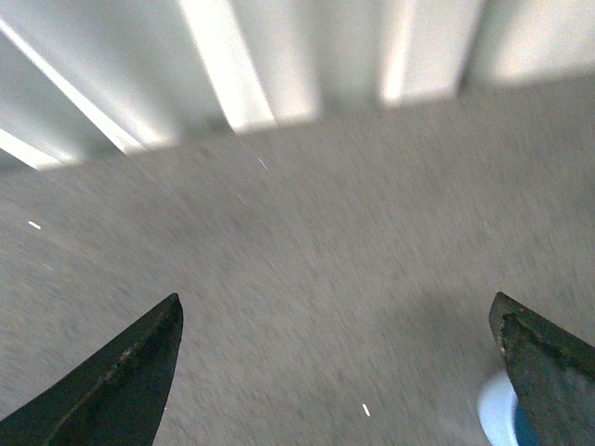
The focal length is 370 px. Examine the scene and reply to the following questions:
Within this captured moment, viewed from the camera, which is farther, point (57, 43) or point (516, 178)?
point (516, 178)

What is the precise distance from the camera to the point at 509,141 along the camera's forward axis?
416 mm

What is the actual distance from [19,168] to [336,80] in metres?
0.452

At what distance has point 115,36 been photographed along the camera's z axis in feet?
1.138

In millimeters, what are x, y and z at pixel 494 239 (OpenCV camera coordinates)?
(199, 11, 373)

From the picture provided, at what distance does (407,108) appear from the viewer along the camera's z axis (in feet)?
1.498

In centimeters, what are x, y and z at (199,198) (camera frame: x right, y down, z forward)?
(-11.7, -3.6, 44.6)

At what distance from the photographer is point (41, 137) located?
1.496 feet

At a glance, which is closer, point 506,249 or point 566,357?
point 566,357

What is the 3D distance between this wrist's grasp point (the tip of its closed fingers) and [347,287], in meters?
0.278

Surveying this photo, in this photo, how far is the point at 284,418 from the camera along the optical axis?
1.089ft

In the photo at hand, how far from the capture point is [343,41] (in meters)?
0.389

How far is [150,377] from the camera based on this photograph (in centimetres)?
8.2

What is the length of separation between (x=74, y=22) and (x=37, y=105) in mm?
159

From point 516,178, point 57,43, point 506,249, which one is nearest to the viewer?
point 57,43

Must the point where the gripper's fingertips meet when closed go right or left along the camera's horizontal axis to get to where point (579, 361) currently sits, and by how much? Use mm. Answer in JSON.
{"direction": "right", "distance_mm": 48}

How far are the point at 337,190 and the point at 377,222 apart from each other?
0.060 metres

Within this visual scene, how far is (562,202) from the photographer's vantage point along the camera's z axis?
37.8 centimetres

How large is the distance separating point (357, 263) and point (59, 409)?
1.109 ft

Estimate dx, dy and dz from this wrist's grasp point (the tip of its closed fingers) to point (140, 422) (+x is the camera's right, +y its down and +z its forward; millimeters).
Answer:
(-43, 21, -22)

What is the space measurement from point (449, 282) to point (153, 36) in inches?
15.08

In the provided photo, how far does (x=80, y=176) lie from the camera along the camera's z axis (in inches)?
19.33

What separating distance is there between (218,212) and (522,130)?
361 millimetres

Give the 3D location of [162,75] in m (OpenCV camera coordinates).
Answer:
(-0.149, -0.170, 0.409)

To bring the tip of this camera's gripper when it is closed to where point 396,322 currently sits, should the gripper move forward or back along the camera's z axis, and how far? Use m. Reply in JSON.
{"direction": "forward", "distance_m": 0.251}

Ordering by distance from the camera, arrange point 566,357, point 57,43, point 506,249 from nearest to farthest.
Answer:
1. point 566,357
2. point 57,43
3. point 506,249
